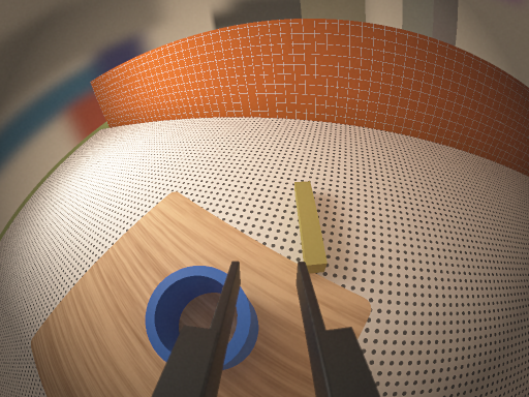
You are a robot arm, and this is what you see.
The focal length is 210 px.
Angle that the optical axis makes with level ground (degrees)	45
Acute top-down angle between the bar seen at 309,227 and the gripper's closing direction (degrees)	89
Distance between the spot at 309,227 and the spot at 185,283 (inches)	5.6
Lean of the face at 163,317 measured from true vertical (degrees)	0
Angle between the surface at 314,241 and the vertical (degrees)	90
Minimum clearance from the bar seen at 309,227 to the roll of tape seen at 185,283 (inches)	2.6
